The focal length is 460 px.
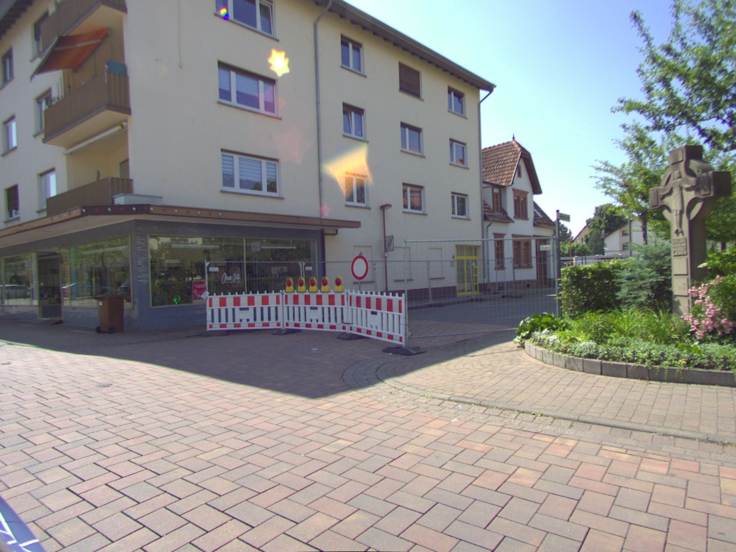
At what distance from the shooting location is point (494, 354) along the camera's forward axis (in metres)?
7.92

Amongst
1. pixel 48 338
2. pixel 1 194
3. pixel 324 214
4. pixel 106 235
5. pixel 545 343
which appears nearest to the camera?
pixel 545 343

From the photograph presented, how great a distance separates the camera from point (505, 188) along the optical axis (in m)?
29.4

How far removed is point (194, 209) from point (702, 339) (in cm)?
1154

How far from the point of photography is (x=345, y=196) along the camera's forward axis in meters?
19.0

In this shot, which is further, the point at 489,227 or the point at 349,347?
the point at 489,227

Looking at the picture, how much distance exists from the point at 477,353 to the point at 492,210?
71.0 ft

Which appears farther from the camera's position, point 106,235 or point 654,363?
point 106,235

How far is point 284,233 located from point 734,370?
540 inches

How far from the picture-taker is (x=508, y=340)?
9525 mm

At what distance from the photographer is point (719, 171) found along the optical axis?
6.43 metres

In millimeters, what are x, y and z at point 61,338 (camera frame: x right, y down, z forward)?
(-8438, 1665, 12415)

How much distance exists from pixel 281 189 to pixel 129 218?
5.47 metres

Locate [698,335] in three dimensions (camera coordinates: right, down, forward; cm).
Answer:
(472, 83, 670)

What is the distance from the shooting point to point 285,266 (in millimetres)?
18085

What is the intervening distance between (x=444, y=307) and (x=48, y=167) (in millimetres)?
16328

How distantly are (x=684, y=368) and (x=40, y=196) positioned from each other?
2059 centimetres

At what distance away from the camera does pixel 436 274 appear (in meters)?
23.7

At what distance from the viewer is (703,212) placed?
6.74 meters

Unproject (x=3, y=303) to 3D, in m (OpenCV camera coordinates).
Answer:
(-18.15, 1.33, 22.36)

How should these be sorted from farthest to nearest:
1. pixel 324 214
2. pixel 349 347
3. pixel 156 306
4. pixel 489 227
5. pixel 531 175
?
pixel 531 175
pixel 489 227
pixel 324 214
pixel 156 306
pixel 349 347

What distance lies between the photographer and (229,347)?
9.60 metres

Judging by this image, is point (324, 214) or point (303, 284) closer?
point (303, 284)
